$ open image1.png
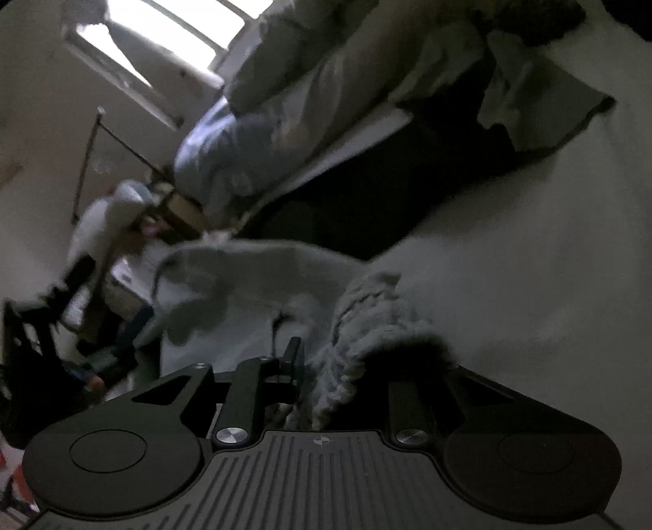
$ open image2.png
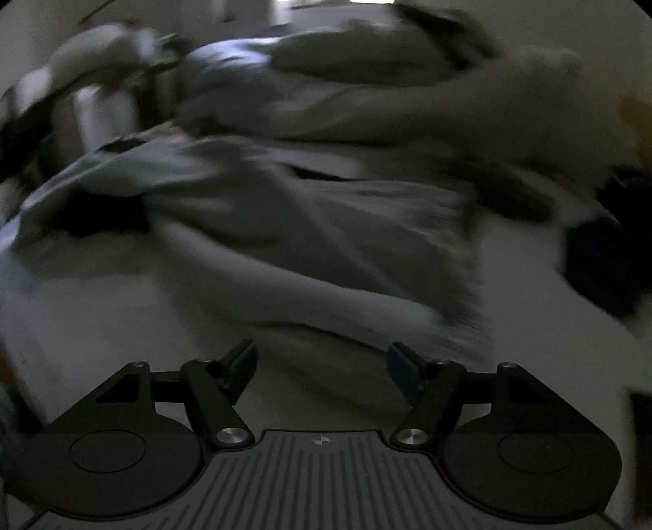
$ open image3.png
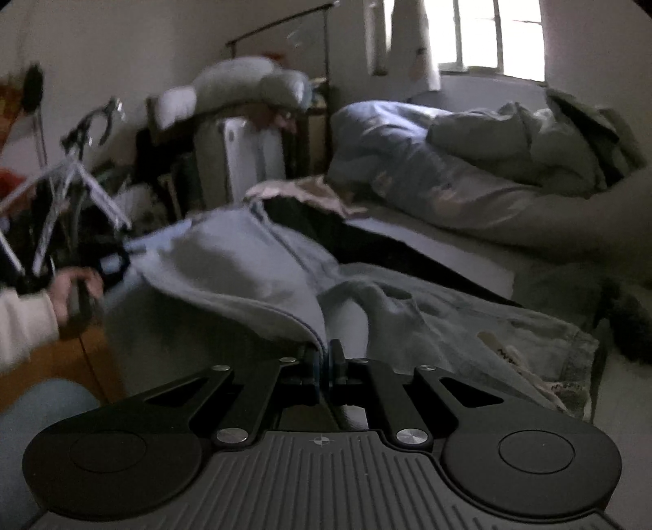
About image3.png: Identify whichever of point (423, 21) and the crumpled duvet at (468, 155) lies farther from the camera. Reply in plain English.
That's point (423, 21).
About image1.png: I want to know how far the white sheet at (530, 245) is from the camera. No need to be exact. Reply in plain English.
Depth: 15 cm.
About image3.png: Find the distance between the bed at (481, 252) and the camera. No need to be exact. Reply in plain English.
It's about 64 cm away.
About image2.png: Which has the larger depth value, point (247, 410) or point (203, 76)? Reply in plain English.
That's point (203, 76).
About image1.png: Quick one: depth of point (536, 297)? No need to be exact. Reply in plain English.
The camera is 14 cm from point (536, 297).
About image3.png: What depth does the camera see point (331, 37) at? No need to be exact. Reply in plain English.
It's 123 cm away.
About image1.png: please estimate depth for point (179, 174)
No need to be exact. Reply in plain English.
Somewhere near 97 cm.
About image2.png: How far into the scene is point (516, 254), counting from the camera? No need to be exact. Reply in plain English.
Maybe 34 cm.
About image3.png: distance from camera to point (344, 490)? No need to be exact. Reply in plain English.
The depth is 4 cm.
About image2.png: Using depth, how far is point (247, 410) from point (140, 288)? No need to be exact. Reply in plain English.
My estimate is 21 cm.
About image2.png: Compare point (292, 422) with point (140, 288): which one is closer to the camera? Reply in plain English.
Point (292, 422), I think.
